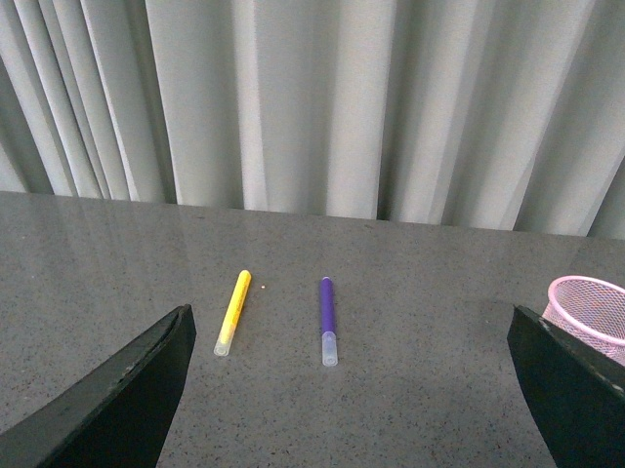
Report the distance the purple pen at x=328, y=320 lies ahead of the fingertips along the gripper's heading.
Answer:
25.9 cm
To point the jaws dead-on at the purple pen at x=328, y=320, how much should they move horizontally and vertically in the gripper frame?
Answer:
1.0 cm to the right and 23.0 cm down
